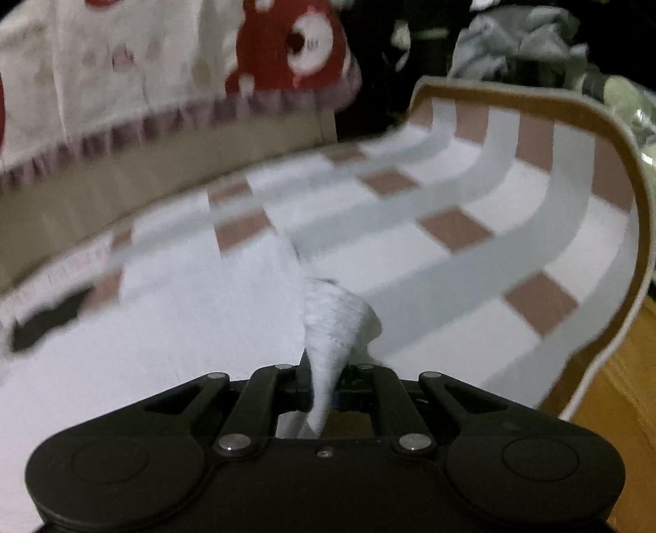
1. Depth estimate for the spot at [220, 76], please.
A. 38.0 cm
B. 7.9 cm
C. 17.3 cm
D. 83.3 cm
A
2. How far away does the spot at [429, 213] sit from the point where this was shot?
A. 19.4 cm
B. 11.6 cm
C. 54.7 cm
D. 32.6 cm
D
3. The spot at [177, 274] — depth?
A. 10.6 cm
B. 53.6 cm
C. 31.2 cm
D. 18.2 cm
C
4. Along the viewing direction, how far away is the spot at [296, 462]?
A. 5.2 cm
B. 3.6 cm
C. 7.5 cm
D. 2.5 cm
A
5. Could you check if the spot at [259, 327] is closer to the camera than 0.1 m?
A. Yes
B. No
B
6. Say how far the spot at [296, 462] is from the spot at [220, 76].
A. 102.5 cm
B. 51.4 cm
B
